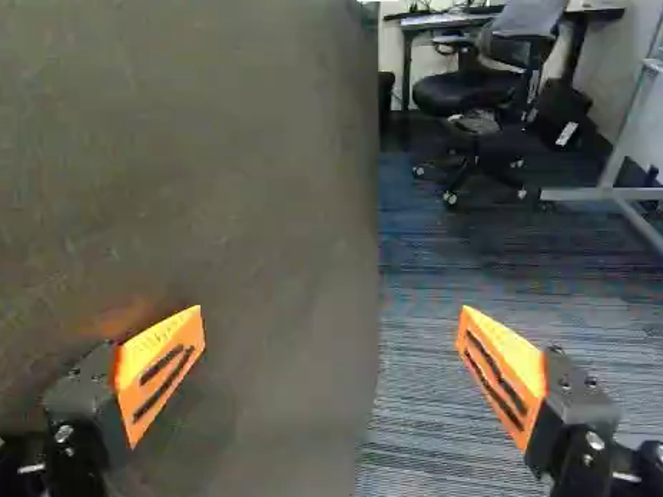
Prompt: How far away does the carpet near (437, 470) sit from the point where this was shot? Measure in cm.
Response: 87.7 centimetres

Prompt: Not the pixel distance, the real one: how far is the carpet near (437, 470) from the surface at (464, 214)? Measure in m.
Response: 1.201 metres

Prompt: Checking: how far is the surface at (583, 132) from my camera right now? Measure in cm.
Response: 220.8 centimetres

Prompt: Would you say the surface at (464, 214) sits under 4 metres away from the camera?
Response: yep

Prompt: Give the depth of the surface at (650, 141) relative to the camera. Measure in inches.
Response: 67.4 inches

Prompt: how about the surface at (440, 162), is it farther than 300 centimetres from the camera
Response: nope

